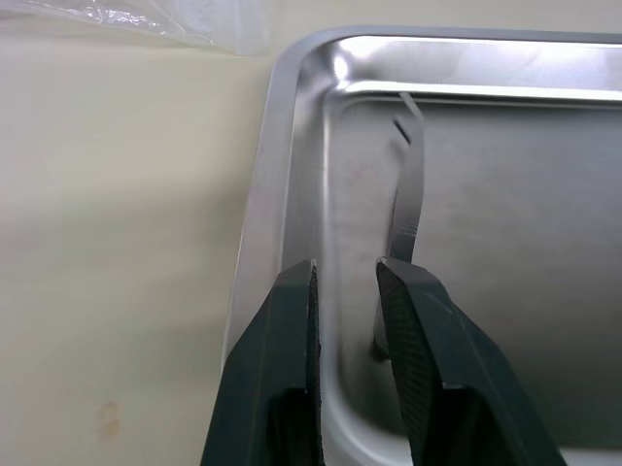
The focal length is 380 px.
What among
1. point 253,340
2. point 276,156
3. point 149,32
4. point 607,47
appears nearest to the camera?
point 253,340

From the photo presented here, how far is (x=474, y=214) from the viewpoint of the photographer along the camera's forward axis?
0.468ft

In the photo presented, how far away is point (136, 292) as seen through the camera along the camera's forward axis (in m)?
0.129

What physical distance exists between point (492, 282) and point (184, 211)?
117 mm

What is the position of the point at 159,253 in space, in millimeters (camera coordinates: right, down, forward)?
(-55, 7, 139)

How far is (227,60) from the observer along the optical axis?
0.227 meters

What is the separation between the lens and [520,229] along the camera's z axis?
14.5 cm

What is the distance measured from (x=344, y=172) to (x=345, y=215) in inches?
0.85

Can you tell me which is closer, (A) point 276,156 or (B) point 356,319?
(B) point 356,319

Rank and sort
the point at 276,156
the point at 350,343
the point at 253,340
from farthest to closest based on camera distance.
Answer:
the point at 276,156 > the point at 350,343 > the point at 253,340

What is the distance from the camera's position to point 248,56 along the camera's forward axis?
0.754 feet

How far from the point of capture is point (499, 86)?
0.586 ft

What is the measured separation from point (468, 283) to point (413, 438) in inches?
2.71

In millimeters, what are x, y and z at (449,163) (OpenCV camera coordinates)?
(58, -29, 158)

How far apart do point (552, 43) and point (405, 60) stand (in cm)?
7.3

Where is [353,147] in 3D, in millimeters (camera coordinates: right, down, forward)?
(18, -37, 161)

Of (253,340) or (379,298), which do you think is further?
(379,298)

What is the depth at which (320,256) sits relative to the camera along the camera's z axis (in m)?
0.127

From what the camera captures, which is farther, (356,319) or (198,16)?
(198,16)

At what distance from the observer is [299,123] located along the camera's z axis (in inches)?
6.14

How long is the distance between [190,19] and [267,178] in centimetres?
18.2

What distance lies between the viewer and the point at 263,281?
0.115m

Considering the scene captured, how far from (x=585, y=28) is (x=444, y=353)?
312 millimetres
